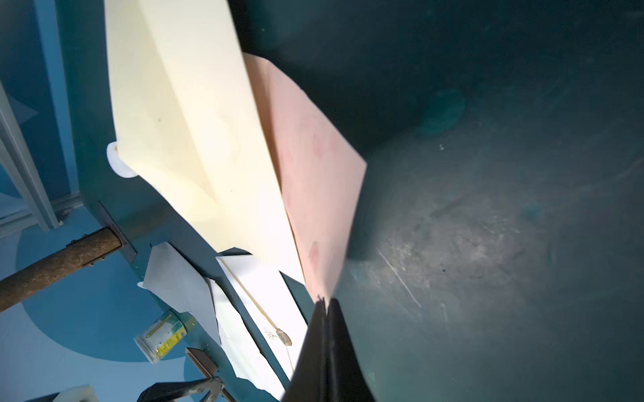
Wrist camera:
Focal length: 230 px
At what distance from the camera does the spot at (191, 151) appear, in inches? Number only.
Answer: 7.6
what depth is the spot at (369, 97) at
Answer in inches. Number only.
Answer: 4.3
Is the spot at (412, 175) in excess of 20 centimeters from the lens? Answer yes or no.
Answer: no
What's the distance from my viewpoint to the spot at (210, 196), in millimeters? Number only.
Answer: 215
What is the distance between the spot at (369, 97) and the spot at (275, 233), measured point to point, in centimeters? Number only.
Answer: 12.6
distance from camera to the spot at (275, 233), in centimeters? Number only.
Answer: 18.8
